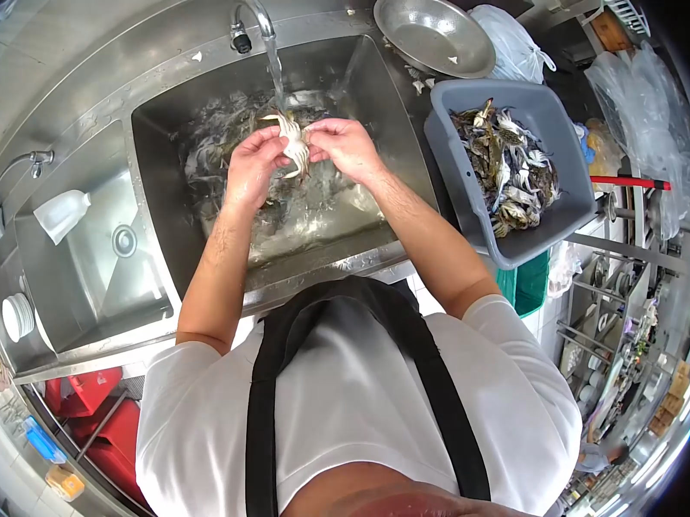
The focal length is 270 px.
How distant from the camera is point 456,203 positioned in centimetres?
52.6

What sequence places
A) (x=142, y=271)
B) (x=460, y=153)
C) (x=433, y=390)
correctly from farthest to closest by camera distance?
(x=142, y=271) > (x=460, y=153) > (x=433, y=390)

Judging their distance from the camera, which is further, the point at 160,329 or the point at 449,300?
the point at 160,329

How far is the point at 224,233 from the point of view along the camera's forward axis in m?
0.354

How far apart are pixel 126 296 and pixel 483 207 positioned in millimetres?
1068

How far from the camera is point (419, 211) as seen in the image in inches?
14.11

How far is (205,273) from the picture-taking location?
34.5cm

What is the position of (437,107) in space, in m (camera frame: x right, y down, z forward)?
(0.171, -0.266, 0.397)

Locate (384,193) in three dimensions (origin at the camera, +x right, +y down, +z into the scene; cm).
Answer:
(5.6, -9.2, 36.4)

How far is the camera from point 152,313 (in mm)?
699

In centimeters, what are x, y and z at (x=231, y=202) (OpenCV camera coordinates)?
(-16.2, -8.1, 35.1)

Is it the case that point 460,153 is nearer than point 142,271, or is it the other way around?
point 460,153

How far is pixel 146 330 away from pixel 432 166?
760 millimetres

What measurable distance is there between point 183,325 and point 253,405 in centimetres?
22.9

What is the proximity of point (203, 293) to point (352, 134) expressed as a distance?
0.313m

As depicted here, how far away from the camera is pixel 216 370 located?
23.8 cm

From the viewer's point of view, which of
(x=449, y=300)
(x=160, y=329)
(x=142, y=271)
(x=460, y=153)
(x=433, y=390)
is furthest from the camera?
(x=142, y=271)

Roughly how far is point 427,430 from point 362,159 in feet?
1.074

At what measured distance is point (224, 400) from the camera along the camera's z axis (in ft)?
0.622

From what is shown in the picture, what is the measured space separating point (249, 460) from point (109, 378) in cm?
179.7

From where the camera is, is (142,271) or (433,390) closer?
(433,390)

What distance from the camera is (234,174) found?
0.344 meters

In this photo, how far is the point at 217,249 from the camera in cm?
35.2
